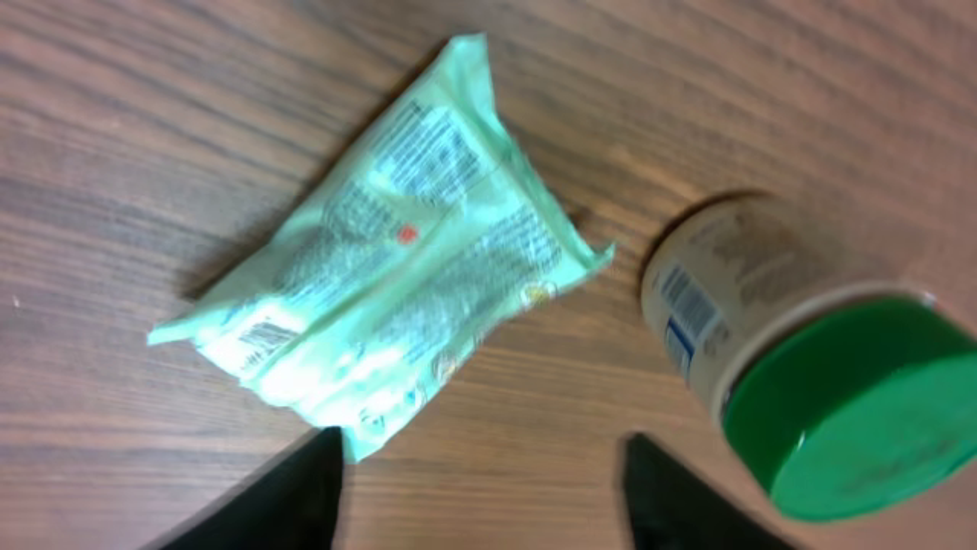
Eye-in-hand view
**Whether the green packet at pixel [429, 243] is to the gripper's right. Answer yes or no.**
no

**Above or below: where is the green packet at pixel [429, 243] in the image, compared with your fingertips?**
above

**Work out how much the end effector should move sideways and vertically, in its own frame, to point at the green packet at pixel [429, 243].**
left 0.016 metres, up 0.021 metres

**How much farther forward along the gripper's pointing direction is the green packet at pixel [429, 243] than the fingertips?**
0.058 metres

